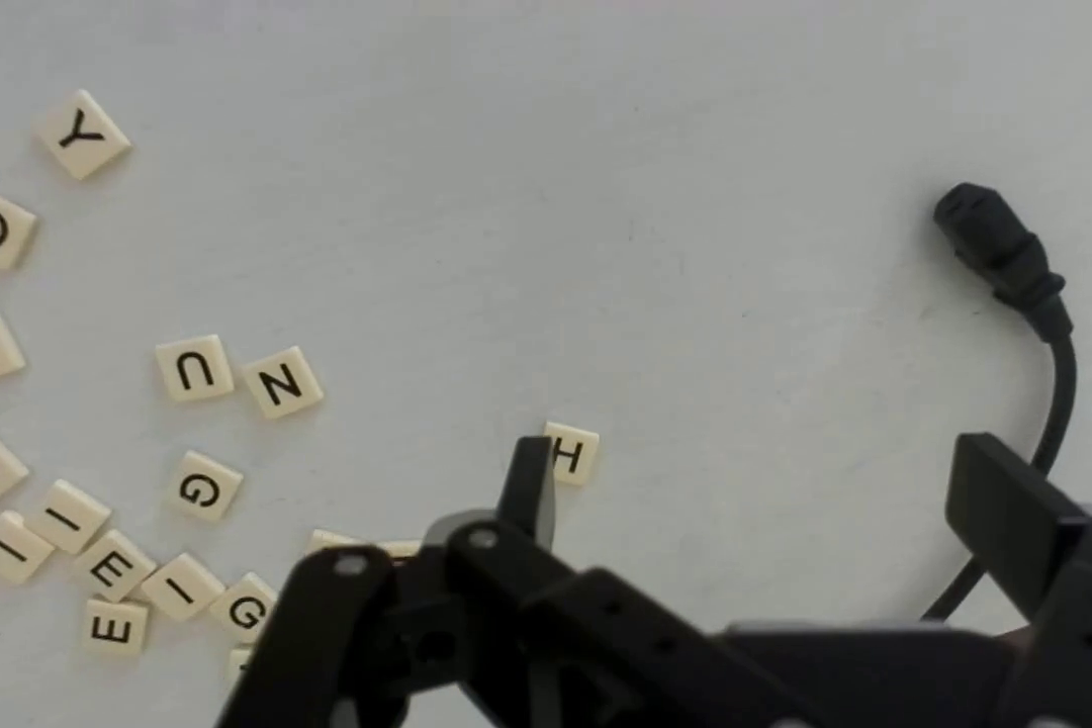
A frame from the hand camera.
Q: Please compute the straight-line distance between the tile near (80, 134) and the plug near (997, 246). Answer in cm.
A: 27.0 cm
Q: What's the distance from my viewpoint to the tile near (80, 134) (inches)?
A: 8.3 in
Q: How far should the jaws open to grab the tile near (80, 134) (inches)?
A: 0.8 in
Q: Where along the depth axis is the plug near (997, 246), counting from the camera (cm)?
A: 22.7 cm
